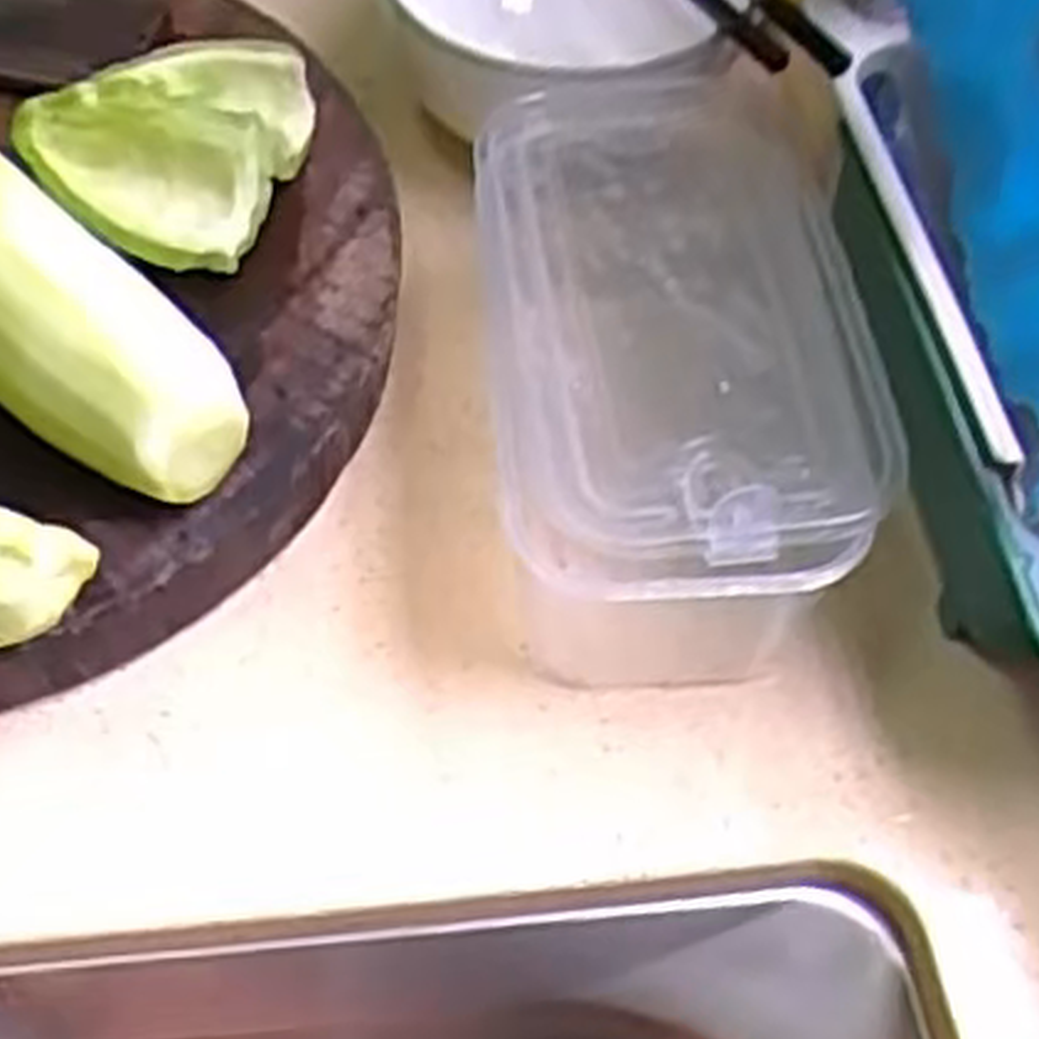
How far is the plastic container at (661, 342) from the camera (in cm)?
48.1
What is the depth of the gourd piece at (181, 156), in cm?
51.8
